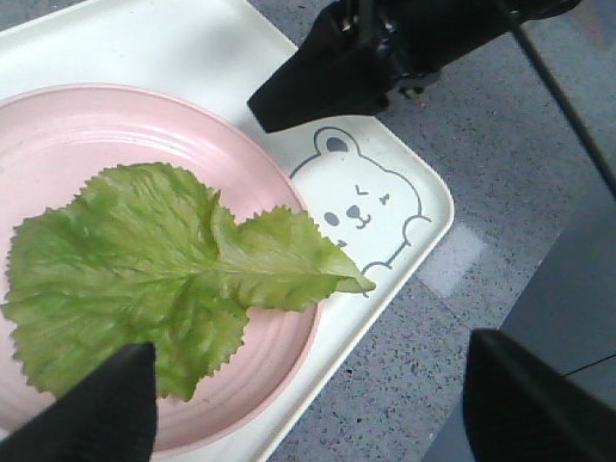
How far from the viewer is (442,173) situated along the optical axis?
0.438 m

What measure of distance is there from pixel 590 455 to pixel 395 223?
1.041 feet

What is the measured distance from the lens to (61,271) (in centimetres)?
26.9

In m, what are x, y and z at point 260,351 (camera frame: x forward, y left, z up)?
(0.308, 0.025, -0.063)

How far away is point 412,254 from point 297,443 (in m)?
0.144

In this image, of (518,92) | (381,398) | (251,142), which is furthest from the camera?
(518,92)

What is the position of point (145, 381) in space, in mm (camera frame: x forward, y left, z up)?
(107, 29, -27)

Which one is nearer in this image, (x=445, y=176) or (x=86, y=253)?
(x=86, y=253)

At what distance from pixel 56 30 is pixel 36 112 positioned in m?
0.068

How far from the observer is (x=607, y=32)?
26.07 inches

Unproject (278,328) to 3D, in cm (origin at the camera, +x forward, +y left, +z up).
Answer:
(31.6, 1.6, -5.2)

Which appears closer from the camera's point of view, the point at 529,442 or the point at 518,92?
the point at 529,442

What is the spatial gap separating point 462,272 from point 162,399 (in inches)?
8.43

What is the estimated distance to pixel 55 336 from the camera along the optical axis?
0.858 feet

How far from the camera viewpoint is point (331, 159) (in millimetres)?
397

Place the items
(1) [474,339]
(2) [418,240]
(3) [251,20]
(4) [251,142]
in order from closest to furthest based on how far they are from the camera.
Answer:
(1) [474,339] → (4) [251,142] → (2) [418,240] → (3) [251,20]

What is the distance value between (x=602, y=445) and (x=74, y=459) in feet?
0.225

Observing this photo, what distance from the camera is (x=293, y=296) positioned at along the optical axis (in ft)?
0.924

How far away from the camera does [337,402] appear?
1.030 feet

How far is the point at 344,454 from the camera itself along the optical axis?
0.301m

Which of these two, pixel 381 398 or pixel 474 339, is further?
pixel 381 398

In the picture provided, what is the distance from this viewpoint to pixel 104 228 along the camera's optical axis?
0.282m

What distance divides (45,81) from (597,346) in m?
1.159
